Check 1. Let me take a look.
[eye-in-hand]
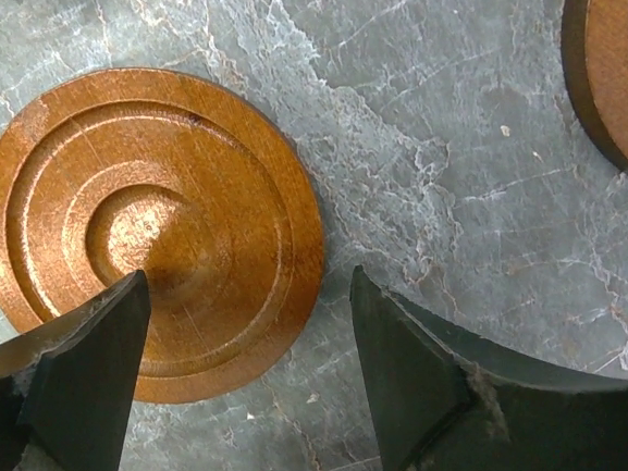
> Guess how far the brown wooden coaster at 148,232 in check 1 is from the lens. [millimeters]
144 mm
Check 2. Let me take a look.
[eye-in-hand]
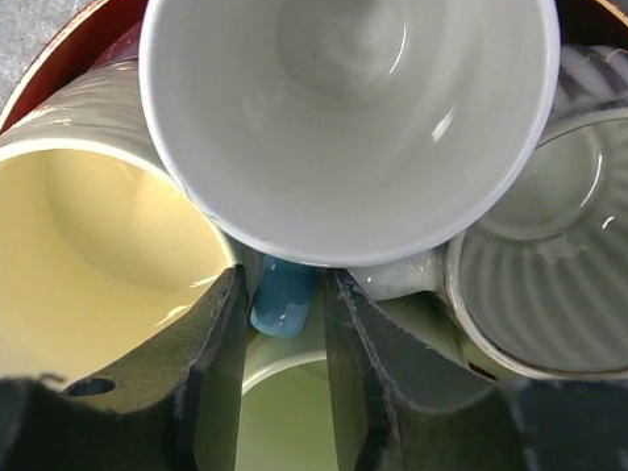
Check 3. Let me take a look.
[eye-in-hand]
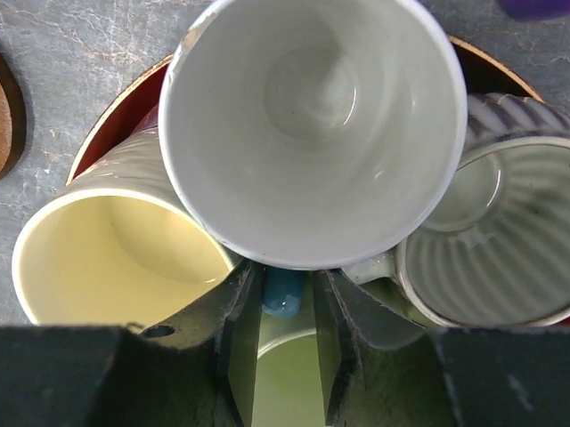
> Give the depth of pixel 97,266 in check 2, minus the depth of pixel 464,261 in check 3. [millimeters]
39 mm
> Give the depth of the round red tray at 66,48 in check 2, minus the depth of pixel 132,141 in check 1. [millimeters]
59 mm
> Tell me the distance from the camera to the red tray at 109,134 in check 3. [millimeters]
193 mm
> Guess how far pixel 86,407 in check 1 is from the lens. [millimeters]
88 mm
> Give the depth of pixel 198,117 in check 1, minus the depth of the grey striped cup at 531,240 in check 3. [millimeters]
-57 mm
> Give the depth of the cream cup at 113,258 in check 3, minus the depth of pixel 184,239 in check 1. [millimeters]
68 mm
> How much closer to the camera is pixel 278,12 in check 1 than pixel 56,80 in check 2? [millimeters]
69 mm
